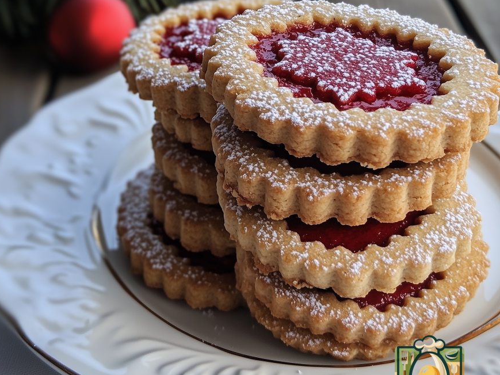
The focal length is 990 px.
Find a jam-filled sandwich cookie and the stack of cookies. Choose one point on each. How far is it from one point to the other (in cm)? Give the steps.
Jam-filled sandwich cookie: pixel (356, 245), depth ≈ 24.2 cm
Stack of cookies: pixel (181, 159), depth ≈ 26.7 cm
Gap in the image plane ≈ 4.8 cm
Depth gap = 26.7 - 24.2 = 2.5 cm
Total distance = √(gap in the image plane² + depth gap²) = √(4.8² + 2.5²) = 5.4 cm
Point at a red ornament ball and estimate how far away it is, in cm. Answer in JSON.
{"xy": [90, 29], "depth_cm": 35.6}
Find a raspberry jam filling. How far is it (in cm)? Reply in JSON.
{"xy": [350, 67], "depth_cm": 23.8}
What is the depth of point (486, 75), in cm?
23.9
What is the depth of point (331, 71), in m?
0.24
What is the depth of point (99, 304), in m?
0.26
